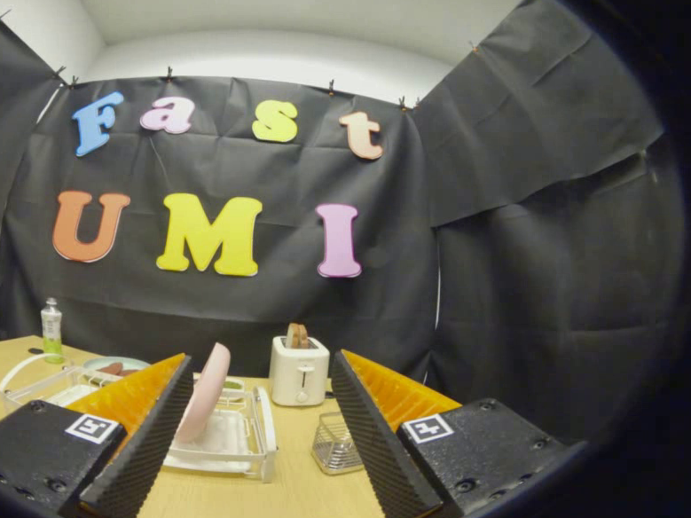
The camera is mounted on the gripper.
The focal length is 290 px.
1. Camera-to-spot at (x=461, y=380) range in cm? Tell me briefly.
Maybe 88.9 centimetres.
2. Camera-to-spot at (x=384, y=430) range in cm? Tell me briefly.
Maybe 8.0 centimetres.
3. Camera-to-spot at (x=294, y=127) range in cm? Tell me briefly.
Maybe 108.0 centimetres.
